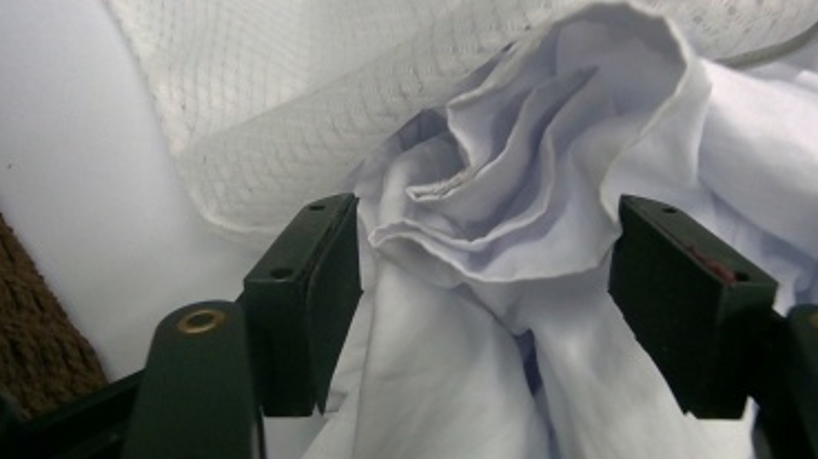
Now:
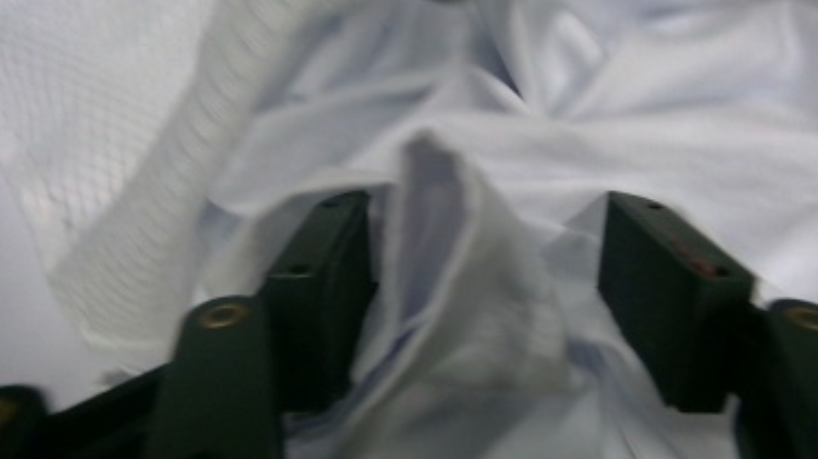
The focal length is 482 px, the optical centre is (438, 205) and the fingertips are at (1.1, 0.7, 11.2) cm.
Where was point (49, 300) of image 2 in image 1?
[171, 177]
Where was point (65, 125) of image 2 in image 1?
[207, 31]
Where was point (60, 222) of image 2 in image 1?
[190, 113]
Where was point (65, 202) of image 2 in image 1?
[196, 96]
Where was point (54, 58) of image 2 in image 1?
out of view
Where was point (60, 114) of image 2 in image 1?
[204, 20]
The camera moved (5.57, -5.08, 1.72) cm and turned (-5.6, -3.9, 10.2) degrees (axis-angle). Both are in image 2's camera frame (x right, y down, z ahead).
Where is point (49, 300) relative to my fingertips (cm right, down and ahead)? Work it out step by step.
Same point in image 1: (171, 177)
Lens distortion: small
With the camera's turn undone = (171, 177) rotated by (5.6, 3.9, -10.2) degrees = (206, 175)
Disparity in x = 206 - 49 = 157 px
Pixels from centre = 206 - 438 = -232 px
Depth = (focal length * move right - pixels from centre * move ahead) / disparity = (482 * 5.57 - (-232) * 1.72) / 157 = (2684.74 - (-399.04)) / 157 = 3083.78 / 157 = 19.6 cm
Right of the camera ~ -16.0 cm
Down from the camera ~ 3.9 cm
From the fingertips = (right, down, depth) - fingertips = (-16.0, 3.9, 19.6) - (1.1, 0.7, 11.2) = (-17.1, 3.2, 8.4) cm
Would closing now pinch that exact spot? no
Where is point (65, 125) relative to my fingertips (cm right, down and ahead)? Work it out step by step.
Same point in image 1: (207, 31)
Lens distortion: small
With the camera's turn undone = (207, 31) rotated by (5.6, 3.9, -10.2) degrees = (207, 24)
Disparity in x = 207 - 65 = 142 px
Pixels from centre = 207 - 438 = -231 px
Depth = (focal length * move right - pixels from centre * move ahead) / disparity = (482 * 5.57 - (-231) * 1.72) / 142 = (2684.74 - (-397.32)) / 142 = 3082.06 / 142 = 21.7 cm
Right of the camera ~ -17.0 cm
Down from the camera ~ -3.7 cm
From the fingertips = (right, down, depth) - fingertips = (-17.0, -3.7, 21.7) - (1.1, 0.7, 11.2) = (-18.1, -4.4, 10.5) cm
Would closing now pinch that exact spot? no
